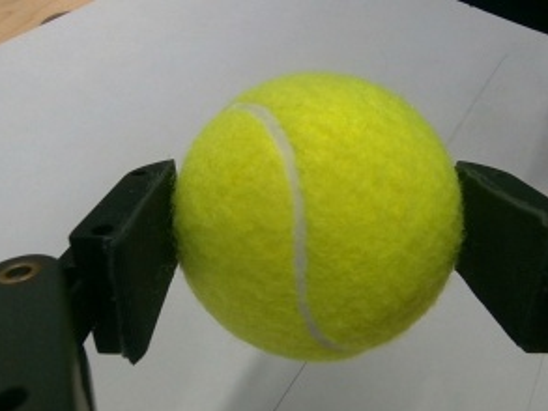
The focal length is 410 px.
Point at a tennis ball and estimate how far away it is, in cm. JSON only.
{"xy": [318, 197], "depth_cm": 7.7}
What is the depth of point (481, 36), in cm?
36.3
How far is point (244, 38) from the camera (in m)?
0.322
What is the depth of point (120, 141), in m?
0.246
